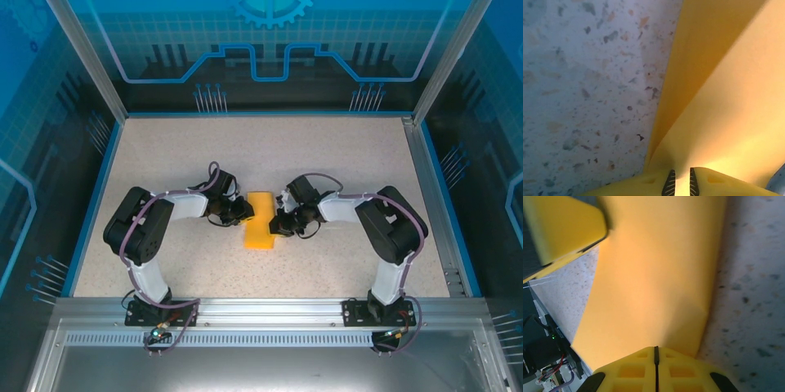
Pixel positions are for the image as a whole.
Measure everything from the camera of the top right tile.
<question>What horizontal-and-vertical displacement aligns the gripper with the paper at pixel (x=749, y=85)? Report lengths in cm. Answer in a sentence.</question>
<answer>That's 2.9 cm right and 3.0 cm up.</answer>
<question>For this image, determine the depth of the paper at pixel (x=749, y=85). Report lengths in cm. Answer in a sentence.</question>
<answer>It's about 9.8 cm away.</answer>
